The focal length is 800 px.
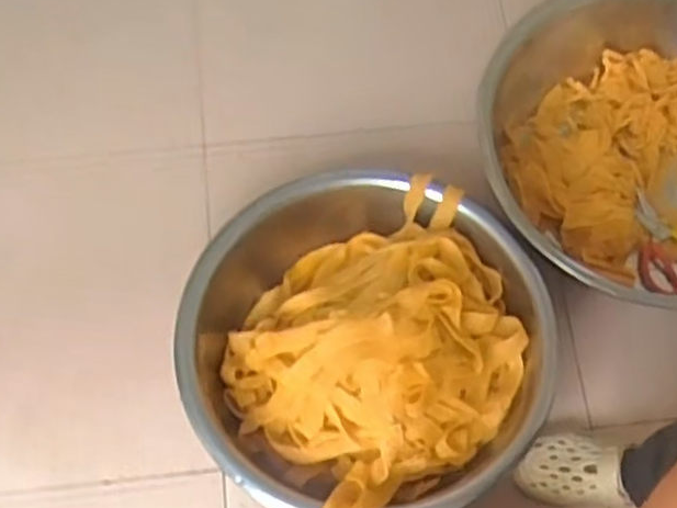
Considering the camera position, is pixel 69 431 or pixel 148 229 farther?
pixel 148 229

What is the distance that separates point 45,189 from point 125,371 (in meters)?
0.47

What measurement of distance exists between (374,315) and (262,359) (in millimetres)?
191

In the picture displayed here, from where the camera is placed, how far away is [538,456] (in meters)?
1.21

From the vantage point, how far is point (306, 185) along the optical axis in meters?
1.29

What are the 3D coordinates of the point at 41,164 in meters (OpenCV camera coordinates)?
(-0.572, -0.169, 1.592)

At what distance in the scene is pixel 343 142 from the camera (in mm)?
1522

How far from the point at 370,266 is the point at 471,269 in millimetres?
157

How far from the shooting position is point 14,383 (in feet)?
4.39

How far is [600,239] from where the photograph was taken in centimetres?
133.7

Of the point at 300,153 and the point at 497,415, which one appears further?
the point at 300,153

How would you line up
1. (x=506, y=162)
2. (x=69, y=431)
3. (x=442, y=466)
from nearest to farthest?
(x=442, y=466) → (x=69, y=431) → (x=506, y=162)

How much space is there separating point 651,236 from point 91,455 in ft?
3.30

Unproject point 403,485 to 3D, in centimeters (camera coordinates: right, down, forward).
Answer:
(9.6, 34.3, 115.6)

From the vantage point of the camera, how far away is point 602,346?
1.23 metres

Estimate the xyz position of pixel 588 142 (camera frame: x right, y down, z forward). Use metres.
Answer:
(0.441, -0.195, 1.431)

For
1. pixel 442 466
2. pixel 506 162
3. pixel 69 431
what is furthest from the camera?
pixel 506 162

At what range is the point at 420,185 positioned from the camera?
128.9 cm

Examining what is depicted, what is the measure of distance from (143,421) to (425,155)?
71.7cm

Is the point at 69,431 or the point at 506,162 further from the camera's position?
the point at 506,162

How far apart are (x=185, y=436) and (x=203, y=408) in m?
0.13

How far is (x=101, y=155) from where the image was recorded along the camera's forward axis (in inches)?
62.76

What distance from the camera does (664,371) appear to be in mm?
1227
